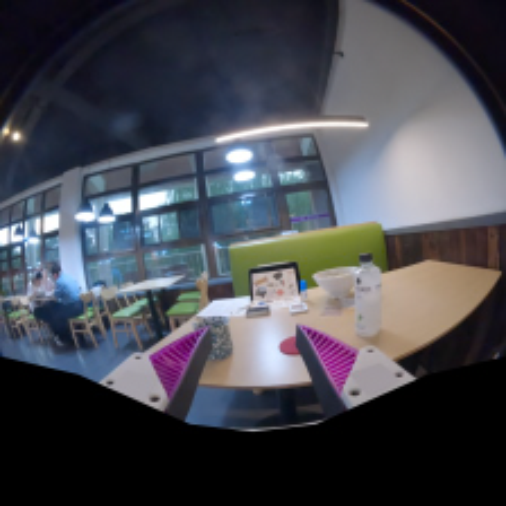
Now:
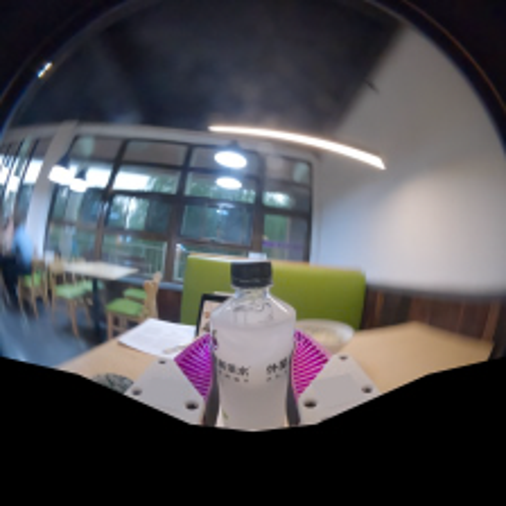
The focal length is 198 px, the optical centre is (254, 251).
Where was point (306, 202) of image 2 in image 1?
[319, 172]
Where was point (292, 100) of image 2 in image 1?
[274, 85]
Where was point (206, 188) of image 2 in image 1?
[225, 185]
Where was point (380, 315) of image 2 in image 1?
[401, 258]
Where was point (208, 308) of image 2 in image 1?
[257, 278]
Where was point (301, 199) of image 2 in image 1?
[314, 171]
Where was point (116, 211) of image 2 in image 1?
[147, 230]
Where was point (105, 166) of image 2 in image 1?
[123, 194]
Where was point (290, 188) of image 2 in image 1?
[301, 163]
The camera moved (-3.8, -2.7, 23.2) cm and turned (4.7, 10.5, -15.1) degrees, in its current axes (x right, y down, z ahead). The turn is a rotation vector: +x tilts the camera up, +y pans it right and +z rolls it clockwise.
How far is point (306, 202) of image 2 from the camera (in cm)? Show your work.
Same point in image 1: (319, 172)
Lens distortion: too large to triangulate
Depth by eye ≈ 343.2 cm
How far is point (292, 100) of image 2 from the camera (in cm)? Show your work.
Same point in image 1: (274, 85)
Lens distortion: too large to triangulate
Depth by eye ≈ 199.9 cm
